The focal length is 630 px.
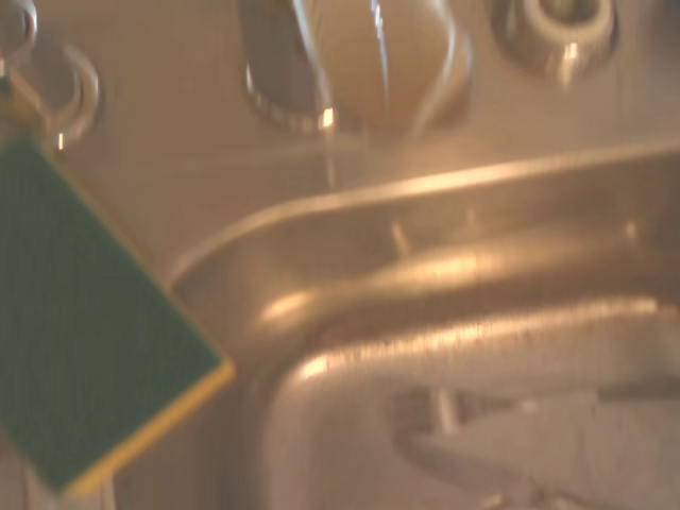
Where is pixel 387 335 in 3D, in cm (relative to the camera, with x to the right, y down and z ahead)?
(2.5, 4.9, 41.1)

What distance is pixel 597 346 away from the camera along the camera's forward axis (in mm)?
414

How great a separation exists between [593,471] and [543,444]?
3.6cm

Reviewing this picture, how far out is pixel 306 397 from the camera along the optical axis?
399mm

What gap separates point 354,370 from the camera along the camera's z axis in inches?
15.91

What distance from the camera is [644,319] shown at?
16.58 inches

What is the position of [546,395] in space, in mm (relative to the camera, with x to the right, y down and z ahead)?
(123, 85, 398)

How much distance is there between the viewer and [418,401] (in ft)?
1.31

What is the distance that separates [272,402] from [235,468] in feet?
0.14

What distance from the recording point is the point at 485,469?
389 mm

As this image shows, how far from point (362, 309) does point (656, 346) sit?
192 millimetres

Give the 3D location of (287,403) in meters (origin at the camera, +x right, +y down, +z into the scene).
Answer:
(-0.038, 0.090, 0.397)

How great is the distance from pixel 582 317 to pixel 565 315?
0.036 ft

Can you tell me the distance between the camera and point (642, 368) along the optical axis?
16.22 inches

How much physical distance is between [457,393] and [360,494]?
0.09 m

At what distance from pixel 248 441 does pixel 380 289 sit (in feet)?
0.41

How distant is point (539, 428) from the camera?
0.39 m

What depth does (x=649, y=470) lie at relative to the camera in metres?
0.39
